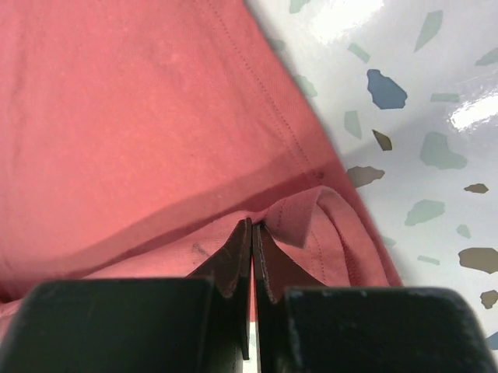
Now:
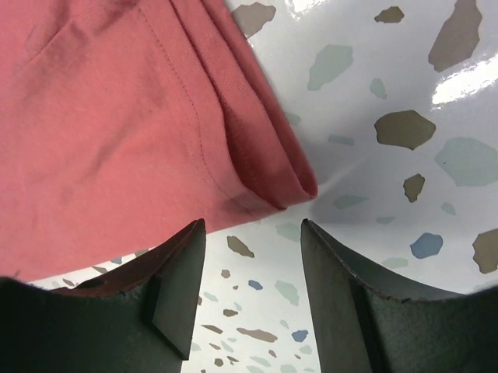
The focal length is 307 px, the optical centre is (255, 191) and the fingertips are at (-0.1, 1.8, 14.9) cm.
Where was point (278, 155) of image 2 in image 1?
[380, 272]
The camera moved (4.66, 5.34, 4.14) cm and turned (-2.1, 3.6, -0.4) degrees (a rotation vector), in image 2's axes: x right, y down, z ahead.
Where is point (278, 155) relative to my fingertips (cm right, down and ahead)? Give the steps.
Match in image 1: (380, 272)
Lens distortion: small
With the camera's turn undone = (380, 272) rotated by (2.1, -3.6, 0.4) degrees = (357, 259)
Shift in y = 259 - 155 = 104 px
Pixels from centre = 259 - 191 = 68 px
Depth = (focal length · move down - pixels from centre · move ahead) / shift = (307 · 5.34 - 68 · 4.14) / 104 = (1639.38 - 281.52) / 104 = 1357.86 / 104 = 13.1 cm
Right of the camera = (x - centre x) · depth / focal length = (278 - 255) · 13.1 / 307 = 1.0 cm
Down from the camera = (y - centre y) · depth / focal length = (155 - 191) · 13.1 / 307 = -1.5 cm
From the fingertips = (right, down, depth) - fingertips = (1.0, -1.5, 13.1) - (-0.1, 1.8, 14.9) = (1.1, -3.3, -1.8) cm
Would the fingertips close on that exact spot? no
